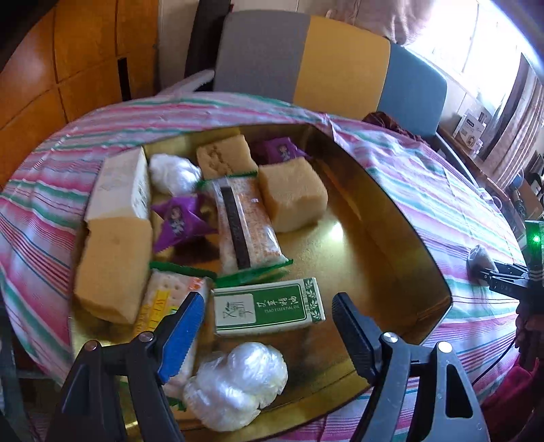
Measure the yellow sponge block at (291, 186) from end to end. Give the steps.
Actual span ~ 6.4 cm
Edge pixels: (285, 162), (303, 225)
Span in the image = sqrt((303 - 285)**2 + (225 - 162)**2) = 66 px
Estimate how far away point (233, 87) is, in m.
0.771
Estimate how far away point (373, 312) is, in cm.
16.6
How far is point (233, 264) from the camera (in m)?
0.147
